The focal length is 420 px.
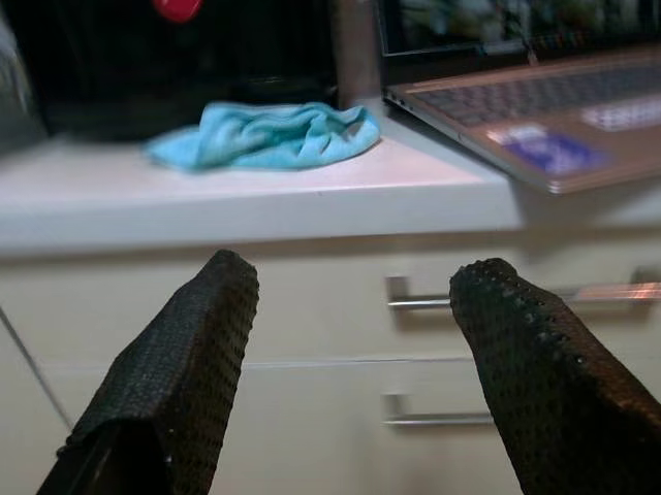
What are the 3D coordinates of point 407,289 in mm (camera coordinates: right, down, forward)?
(59, 35, 323)

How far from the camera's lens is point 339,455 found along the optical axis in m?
0.44

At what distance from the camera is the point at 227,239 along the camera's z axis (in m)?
0.31

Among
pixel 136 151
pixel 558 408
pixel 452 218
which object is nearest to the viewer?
pixel 558 408

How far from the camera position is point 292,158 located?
30.7 cm

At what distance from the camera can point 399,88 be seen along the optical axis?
443 mm

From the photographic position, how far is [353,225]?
29.5 centimetres

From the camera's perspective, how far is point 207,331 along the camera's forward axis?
0.07m

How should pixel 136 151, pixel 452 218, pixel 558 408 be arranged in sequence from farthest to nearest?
pixel 136 151, pixel 452 218, pixel 558 408

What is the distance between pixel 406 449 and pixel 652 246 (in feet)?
0.95

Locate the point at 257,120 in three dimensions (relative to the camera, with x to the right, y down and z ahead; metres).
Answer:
(-0.058, -0.097, 0.325)

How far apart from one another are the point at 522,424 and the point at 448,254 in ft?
0.78

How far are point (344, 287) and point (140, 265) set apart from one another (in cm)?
16.0

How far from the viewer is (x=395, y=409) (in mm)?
397

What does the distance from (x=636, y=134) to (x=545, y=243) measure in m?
0.09

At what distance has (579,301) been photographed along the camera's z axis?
32.3cm

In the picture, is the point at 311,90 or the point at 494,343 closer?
the point at 494,343

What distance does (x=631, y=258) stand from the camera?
293 mm

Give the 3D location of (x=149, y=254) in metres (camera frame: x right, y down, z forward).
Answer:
(-0.140, 0.008, 0.318)

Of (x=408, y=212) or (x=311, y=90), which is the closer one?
(x=408, y=212)

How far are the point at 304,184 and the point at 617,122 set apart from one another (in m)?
0.22

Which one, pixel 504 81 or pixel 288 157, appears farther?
pixel 504 81

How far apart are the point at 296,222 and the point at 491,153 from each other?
13.7 centimetres
